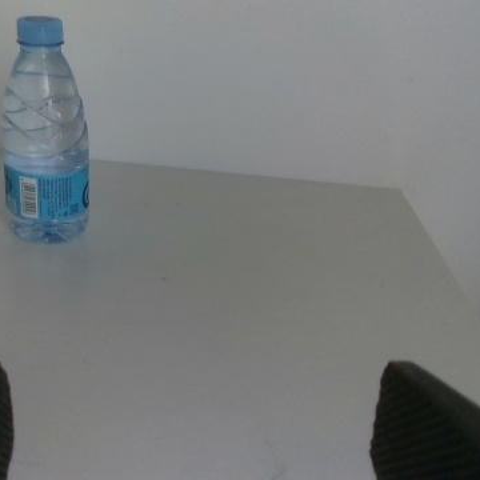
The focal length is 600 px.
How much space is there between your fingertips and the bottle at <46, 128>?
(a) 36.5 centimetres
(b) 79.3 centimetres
(a) 36.5 centimetres
